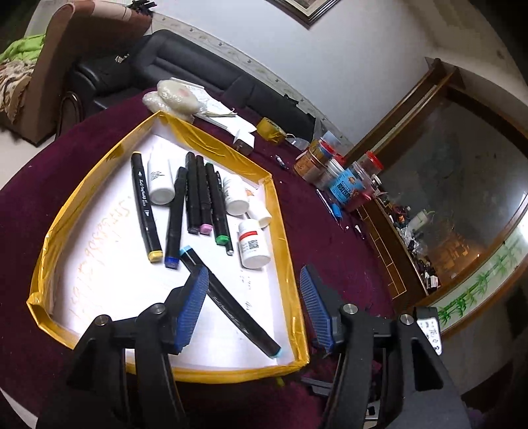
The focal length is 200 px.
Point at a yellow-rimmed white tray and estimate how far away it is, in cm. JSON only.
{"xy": [280, 228], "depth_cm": 27.4}
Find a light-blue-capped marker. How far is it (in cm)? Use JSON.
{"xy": [231, 304], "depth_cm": 17.9}
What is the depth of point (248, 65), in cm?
137.3
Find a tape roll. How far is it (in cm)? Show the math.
Location: (269, 130)
Edges: (258, 122), (281, 141)
Size in the image = sqrt((281 - 258)**2 + (141 - 122)**2) = 30 px
Actual size ~ 10.2 cm
Depth = focal length * actual size / size in the image = 200 * 10.2 / 30 = 68.0 cm
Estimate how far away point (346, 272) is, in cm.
42.4
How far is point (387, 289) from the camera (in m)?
0.562
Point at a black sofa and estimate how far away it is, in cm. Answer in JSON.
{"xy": [198, 69], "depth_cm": 116.2}
